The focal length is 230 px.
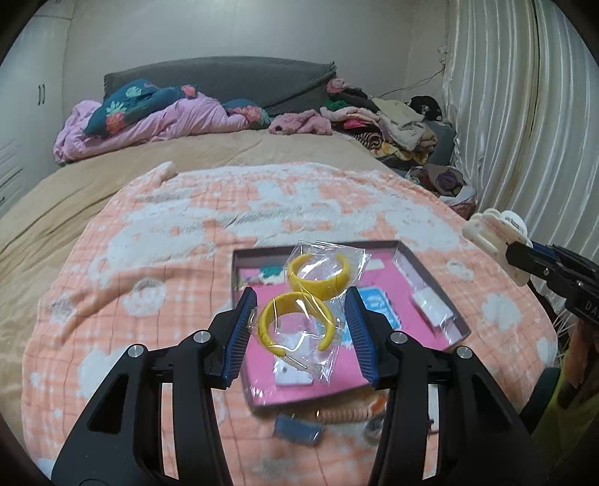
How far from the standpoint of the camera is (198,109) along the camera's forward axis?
44.56 inches

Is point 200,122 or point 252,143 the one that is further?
point 200,122

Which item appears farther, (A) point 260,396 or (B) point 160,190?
(B) point 160,190

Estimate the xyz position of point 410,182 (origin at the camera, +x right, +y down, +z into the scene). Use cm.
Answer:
(41.1, -20.2, 76.1)

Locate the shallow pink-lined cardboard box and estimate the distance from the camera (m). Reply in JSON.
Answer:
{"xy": [428, 279], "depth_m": 0.338}

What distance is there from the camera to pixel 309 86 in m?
1.723

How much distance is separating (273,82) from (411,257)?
6.282ft

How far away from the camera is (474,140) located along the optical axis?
1.353 metres

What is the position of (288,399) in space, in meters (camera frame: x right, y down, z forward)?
(-0.011, 0.169, 0.198)

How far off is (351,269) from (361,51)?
2.520 metres

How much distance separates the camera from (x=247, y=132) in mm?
1290

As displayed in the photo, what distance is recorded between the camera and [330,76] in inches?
67.39

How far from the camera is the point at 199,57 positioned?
4.766ft

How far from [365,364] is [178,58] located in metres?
2.410

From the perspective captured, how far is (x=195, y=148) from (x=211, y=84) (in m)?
1.053

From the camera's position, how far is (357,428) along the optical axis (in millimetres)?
178

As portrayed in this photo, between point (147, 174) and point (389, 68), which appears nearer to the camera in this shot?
point (147, 174)

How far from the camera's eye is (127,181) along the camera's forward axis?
619mm
